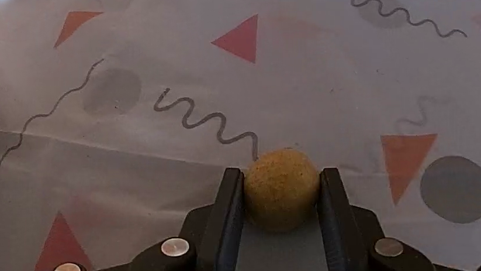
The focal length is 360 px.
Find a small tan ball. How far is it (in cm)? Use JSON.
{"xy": [281, 189], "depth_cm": 10.7}
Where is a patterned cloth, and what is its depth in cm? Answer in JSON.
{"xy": [347, 37], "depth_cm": 17.6}
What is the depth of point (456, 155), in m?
0.13
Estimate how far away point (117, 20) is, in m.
0.19
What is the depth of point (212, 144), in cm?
13.7
